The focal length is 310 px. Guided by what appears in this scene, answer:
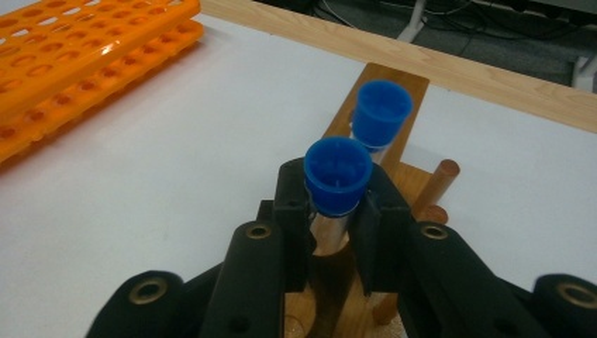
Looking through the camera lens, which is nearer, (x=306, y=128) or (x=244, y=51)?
(x=306, y=128)

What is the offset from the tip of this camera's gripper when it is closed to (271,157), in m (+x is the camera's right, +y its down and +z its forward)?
(-0.030, -0.016, 0.127)

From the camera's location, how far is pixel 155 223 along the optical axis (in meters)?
0.204

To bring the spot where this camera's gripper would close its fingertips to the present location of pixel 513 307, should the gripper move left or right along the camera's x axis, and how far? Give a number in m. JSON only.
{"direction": "right", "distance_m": 0.026}

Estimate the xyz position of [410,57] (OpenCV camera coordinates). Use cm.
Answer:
(13.2, -13.1, 35.9)

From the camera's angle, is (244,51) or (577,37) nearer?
(244,51)

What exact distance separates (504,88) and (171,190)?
0.344m

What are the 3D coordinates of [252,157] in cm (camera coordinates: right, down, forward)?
(-3.5, -0.9, 23.9)

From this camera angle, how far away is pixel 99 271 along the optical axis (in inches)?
7.26

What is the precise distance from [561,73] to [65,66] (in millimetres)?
1777

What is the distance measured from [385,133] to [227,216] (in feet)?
0.506

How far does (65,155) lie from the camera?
24.0 cm

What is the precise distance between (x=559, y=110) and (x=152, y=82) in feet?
1.319

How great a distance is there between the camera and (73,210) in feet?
0.688

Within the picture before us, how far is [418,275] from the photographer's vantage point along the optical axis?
0.210 ft

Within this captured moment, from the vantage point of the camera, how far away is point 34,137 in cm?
22.6

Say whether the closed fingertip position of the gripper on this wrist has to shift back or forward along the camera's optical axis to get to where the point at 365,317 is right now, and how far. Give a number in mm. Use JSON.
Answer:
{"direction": "forward", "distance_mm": 43}

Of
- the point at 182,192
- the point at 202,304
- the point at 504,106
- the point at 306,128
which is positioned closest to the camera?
the point at 202,304

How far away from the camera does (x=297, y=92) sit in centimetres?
28.7

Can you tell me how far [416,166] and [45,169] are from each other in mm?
282

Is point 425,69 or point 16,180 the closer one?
point 16,180

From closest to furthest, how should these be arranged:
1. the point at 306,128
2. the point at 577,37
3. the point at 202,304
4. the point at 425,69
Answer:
1. the point at 202,304
2. the point at 306,128
3. the point at 425,69
4. the point at 577,37

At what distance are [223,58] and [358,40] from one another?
0.562ft

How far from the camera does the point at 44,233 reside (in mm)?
199

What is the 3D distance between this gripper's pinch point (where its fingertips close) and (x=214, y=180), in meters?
0.133

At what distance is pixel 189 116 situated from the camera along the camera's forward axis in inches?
10.50

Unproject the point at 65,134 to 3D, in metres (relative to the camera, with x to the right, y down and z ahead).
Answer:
(-0.194, -0.028, 0.254)
